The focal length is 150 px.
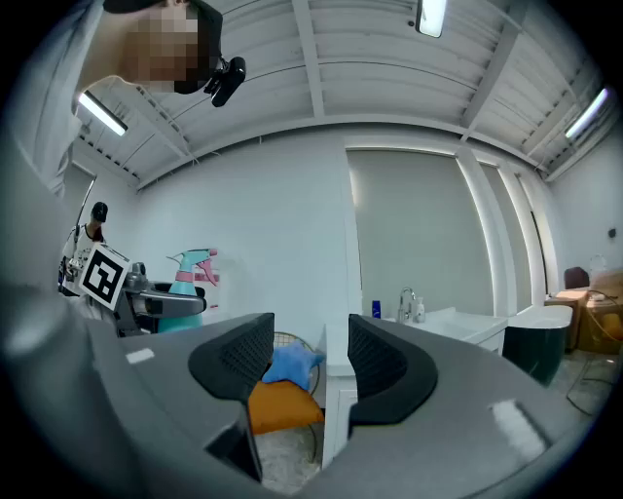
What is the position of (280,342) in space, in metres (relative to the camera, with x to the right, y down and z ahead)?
(-0.208, 0.654, 0.886)

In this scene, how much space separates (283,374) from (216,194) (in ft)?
5.476

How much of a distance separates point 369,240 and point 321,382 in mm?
1046

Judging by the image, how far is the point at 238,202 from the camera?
1279mm

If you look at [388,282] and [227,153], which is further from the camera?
[227,153]

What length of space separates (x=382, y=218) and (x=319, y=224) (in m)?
0.549

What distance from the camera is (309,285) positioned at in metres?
0.997

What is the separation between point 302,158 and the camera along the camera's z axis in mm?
1299

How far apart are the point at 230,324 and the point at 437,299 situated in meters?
1.436

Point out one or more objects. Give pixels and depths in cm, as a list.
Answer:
- spray bottle (191, 275): 21.3 cm

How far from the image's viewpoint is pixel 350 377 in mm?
382

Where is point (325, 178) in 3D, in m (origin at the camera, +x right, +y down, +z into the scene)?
(0.121, -0.580, 1.196)

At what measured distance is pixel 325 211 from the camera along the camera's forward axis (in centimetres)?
111.7

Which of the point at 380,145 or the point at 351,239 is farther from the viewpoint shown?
the point at 380,145

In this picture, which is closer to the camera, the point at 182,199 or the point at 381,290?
the point at 381,290

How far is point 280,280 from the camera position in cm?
103.5

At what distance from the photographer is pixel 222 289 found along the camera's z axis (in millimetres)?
1084

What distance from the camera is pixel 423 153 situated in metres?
1.284
